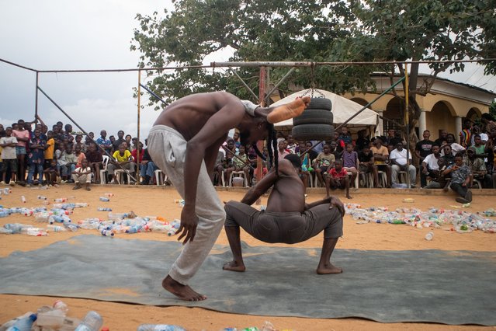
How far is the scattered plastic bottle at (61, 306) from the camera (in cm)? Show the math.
Edge pixels: (53, 304), (68, 309)
Actual size ≈ 11.3 cm
Size in pixels = √((68 − 53)² + (309 − 304)²) = 16 px
Focal length ≈ 450 px
Distance from the camera = focal length × actual size / size in pixels = 450 × 11.3 / 16 = 317.8 cm
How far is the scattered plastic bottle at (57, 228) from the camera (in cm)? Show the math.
Edge pixels: (46, 227), (66, 229)
Actual size ≈ 31.4 cm
Size in pixels = √((66 − 46)² + (229 − 227)²) = 20 px
Distance from the camera = focal length × actual size / size in pixels = 450 × 31.4 / 20 = 706.5 cm
